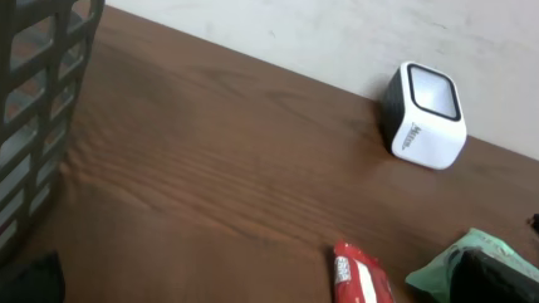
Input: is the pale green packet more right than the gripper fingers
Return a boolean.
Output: True
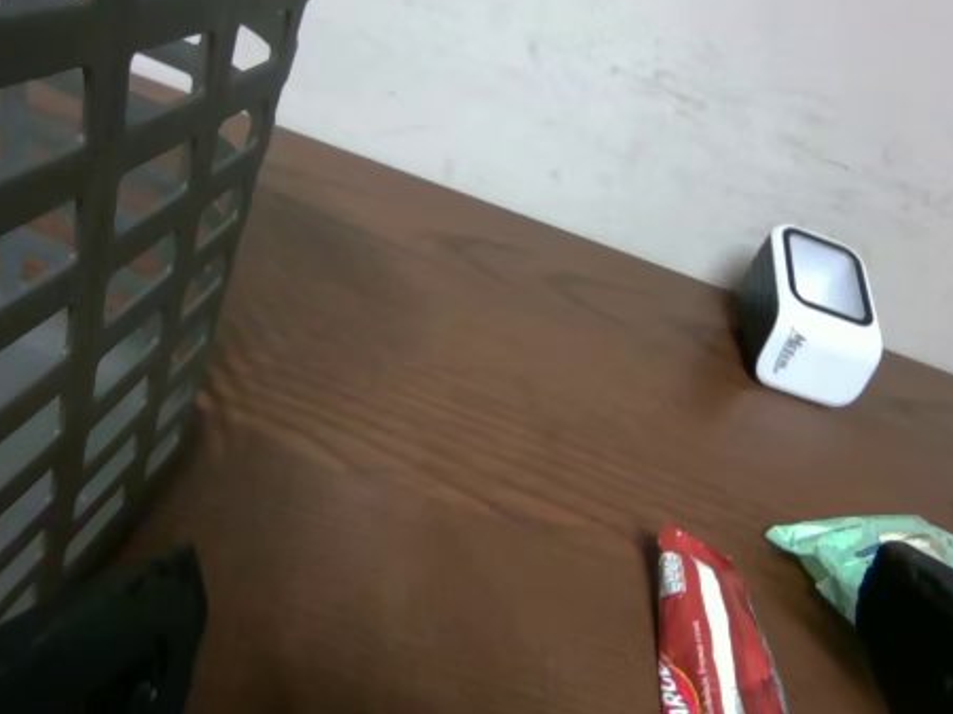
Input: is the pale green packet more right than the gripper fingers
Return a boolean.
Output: True
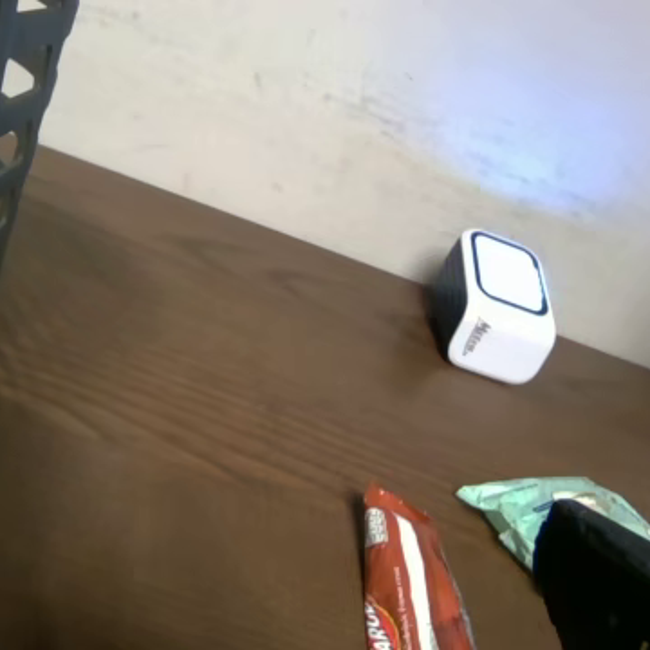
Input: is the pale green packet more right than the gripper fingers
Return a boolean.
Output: True
